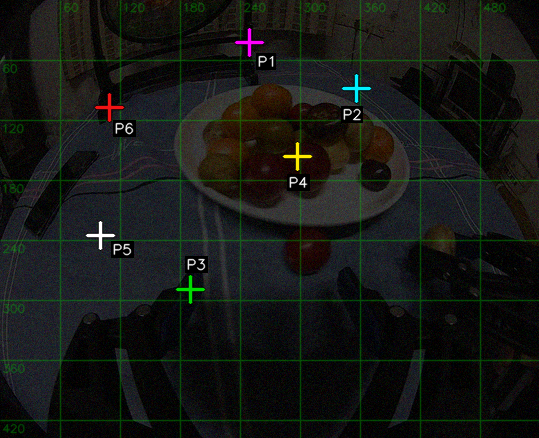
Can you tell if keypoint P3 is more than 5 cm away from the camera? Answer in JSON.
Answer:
{"value": true}
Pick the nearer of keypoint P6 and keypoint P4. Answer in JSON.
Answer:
{"value": "keypoint P4"}
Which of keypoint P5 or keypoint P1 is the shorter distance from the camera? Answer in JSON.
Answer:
{"value": "keypoint P5"}
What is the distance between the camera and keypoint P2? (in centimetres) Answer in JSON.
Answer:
{"value_cm": 36.8}
